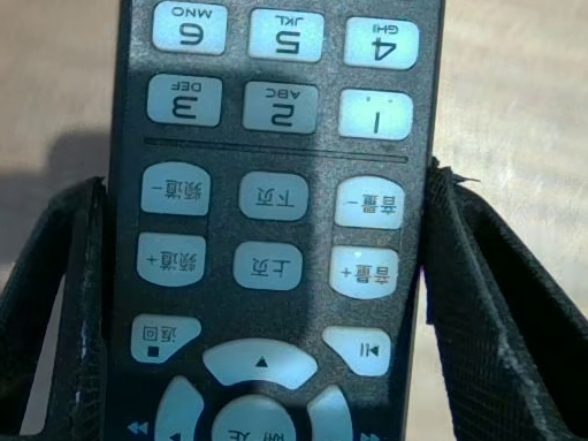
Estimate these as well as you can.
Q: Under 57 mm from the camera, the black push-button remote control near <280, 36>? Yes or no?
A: no
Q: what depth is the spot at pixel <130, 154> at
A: ~106 mm
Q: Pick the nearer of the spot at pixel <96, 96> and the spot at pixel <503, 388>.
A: the spot at pixel <503, 388>
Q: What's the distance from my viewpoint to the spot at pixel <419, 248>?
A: ~115 mm
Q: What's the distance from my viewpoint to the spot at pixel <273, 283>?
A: ~111 mm
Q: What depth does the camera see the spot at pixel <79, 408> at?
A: ~79 mm
